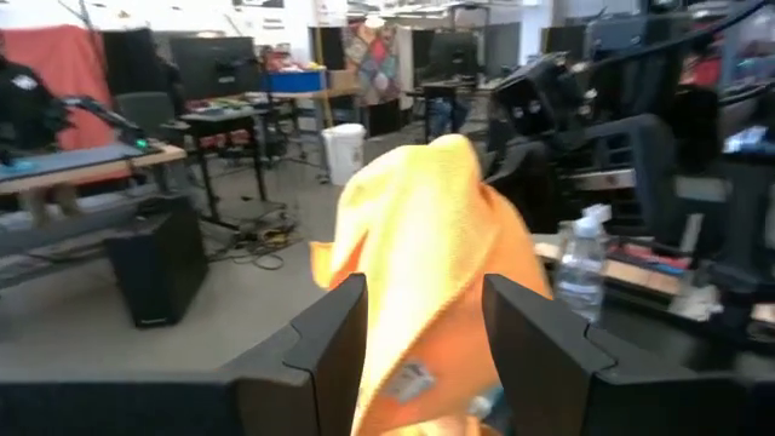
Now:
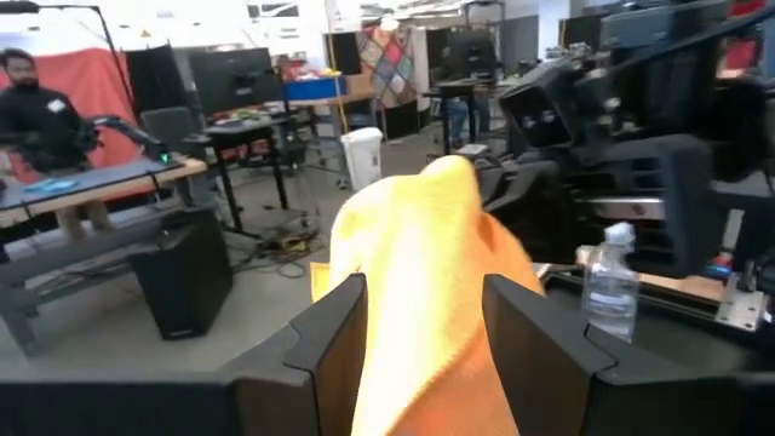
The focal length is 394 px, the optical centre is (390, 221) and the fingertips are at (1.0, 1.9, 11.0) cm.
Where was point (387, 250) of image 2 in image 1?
[395, 217]
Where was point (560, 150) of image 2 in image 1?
[544, 136]
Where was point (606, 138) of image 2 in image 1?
[585, 125]
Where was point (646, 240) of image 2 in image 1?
[619, 210]
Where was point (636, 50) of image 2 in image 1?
[613, 52]
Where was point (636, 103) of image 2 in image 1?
[611, 100]
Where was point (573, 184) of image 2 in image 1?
[557, 163]
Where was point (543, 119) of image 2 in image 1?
[530, 109]
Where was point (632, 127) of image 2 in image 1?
[608, 117]
